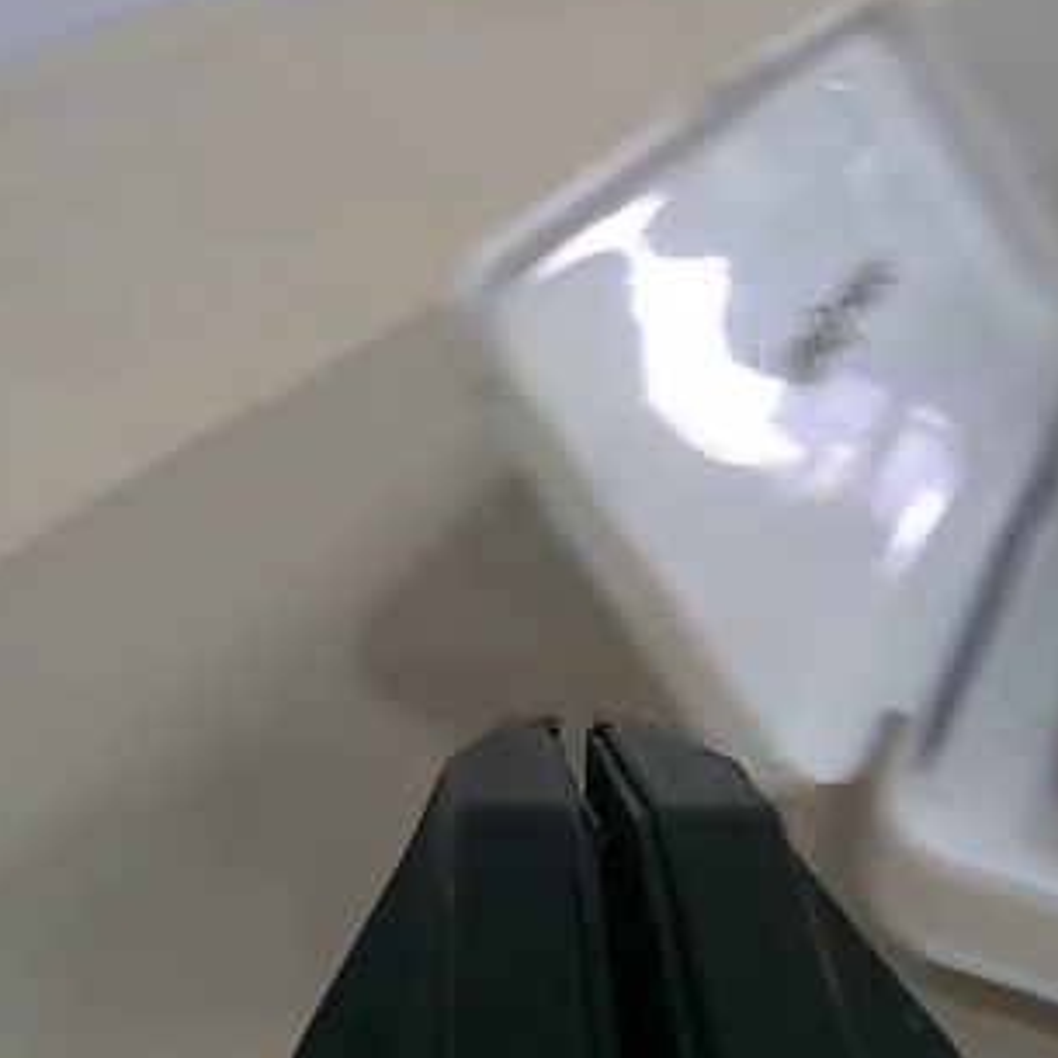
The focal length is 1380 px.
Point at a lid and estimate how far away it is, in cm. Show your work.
Pixel: (785, 341)
Endpoints: (647, 131), (970, 616)
Span in the image = √((970 − 647)² + (616 − 131)²) = 583 px
Real span ≈ 9.3 cm
Depth = focal length × real span ÷ span in the image = 1380 × 9.3 ÷ 583 = 22.0 cm
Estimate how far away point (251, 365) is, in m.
0.35
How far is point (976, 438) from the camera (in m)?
0.24
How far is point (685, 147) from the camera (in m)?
0.21
